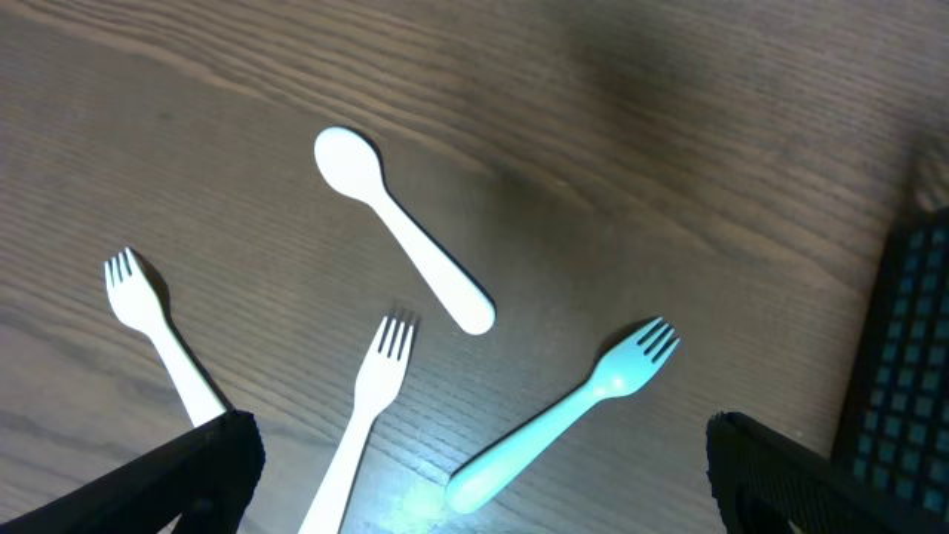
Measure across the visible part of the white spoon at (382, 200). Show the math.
Real size ≈ 15.8 cm
Opposite edges: (320, 133), (493, 321)
Size in the image = √((493 − 320)² + (321 − 133)²) = 255 px
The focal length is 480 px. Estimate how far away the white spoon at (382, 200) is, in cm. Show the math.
Distance = focal length × real size / size in the image = 480 × 15.8 / 255 = 29.7 cm
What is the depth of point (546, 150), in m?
0.294
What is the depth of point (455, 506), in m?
0.268
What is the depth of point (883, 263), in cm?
27.3
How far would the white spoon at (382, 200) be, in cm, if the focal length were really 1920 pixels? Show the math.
Distance = focal length × real size / size in the image = 1920 × 15.8 / 255 = 119.0 cm
